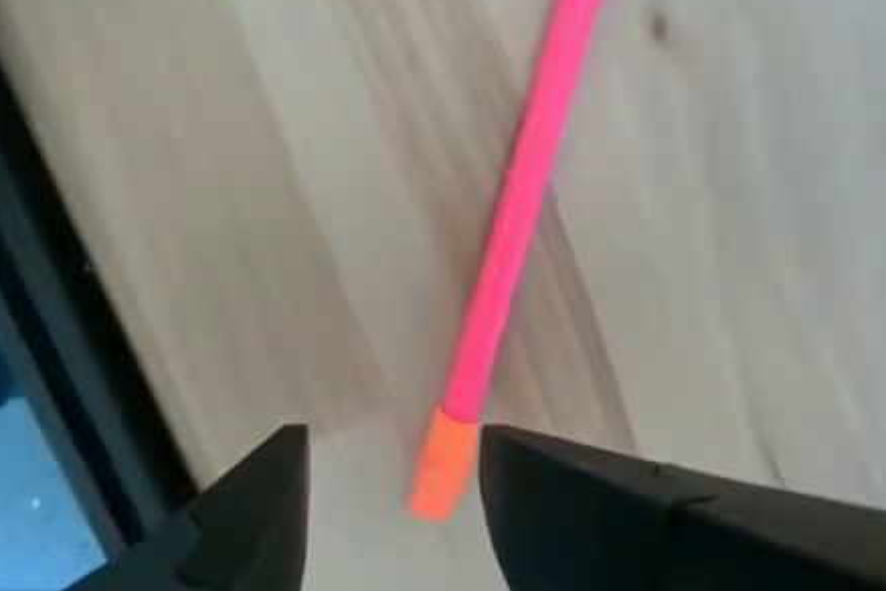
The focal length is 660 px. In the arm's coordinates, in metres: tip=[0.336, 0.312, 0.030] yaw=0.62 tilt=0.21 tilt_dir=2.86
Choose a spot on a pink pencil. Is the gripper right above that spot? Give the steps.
Pink pencil: at (454, 432)
Where the gripper would land: (419, 388)
Gap right in the picture ≈ 0.008 m
Gap up in the picture ≈ -0.009 m
Picture right, in the arm's axes = (cos(yaw), sin(yaw)) = (cos(0.62), sin(0.62)) = (0.814, 0.581)
Picture up, in the arm's axes = (-sin(yaw), cos(yaw)) = (-0.581, 0.814)
Move = gap right * picture right + gap up * picture up = 0.008 * (0.814, 0.581) + (-0.009) * (-0.581, 0.814) = (0.012, -0.003) m
New position = tip + move = (0.336, 0.312) + (0.012, -0.003) = (0.348, 0.309) m
Length of the move = sqrt(0.012^2 + (-0.003)^2) = 0.012 m
Lined up (within 0.02 m)? 0.012 < 0.02, so yes
